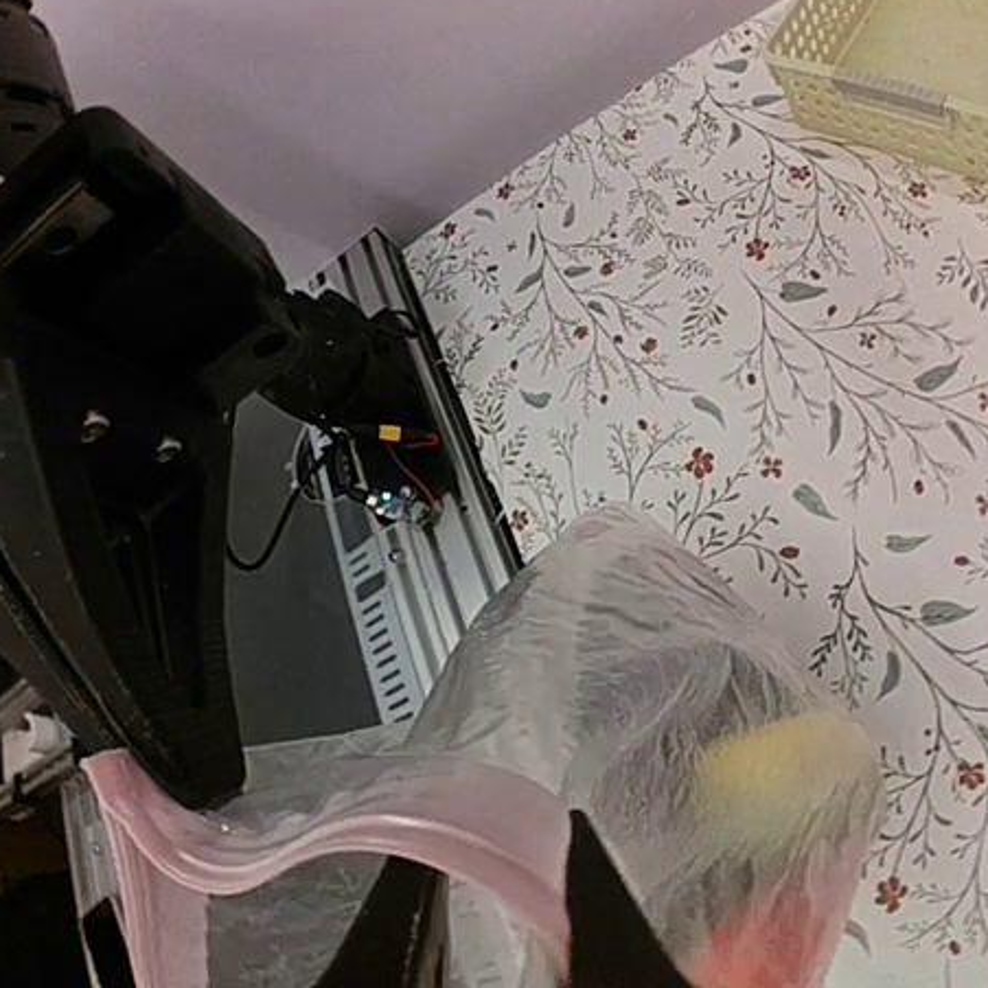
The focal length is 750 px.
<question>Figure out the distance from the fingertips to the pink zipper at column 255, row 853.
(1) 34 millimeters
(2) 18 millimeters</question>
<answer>1</answer>
